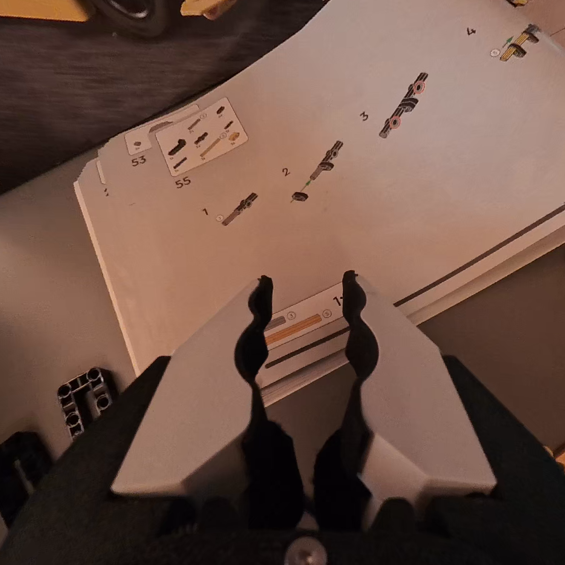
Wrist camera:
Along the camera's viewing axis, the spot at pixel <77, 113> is 0.237 metres out.
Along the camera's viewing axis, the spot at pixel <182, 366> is 0.091 metres out.
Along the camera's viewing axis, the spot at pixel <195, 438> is 0.070 metres out.
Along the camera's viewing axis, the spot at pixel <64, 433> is 0.174 metres out.
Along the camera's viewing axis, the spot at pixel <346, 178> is 0.199 metres out.
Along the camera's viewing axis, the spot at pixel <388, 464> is 0.062 metres out.
